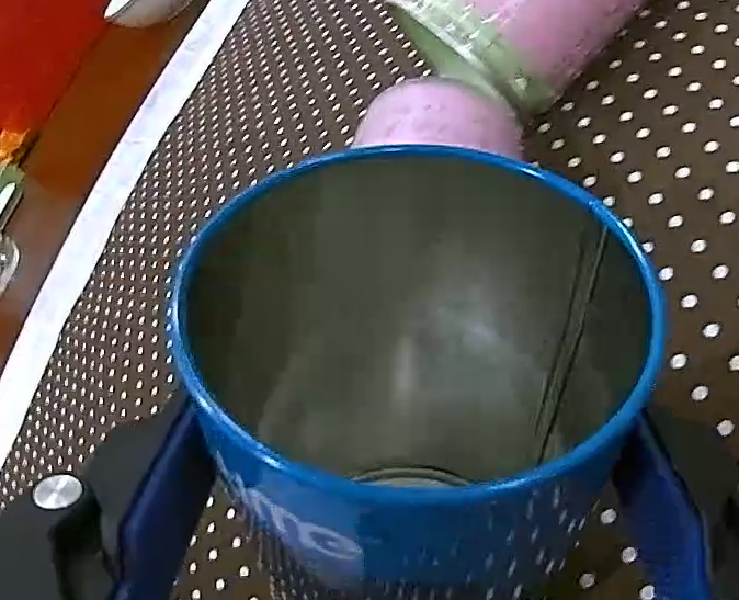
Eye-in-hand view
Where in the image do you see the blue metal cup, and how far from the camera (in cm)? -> 415,380, 13.9 centimeters
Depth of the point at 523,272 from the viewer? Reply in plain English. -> Along the camera's viewing axis, the point at 523,272 is 12.2 centimeters out.
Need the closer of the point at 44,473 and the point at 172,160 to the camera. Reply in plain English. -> Between the point at 172,160 and the point at 44,473, the nearer to the camera turns out to be the point at 44,473.
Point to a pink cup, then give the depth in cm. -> 436,119, 18.9 centimeters
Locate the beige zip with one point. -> I don't see any beige zip in this image.
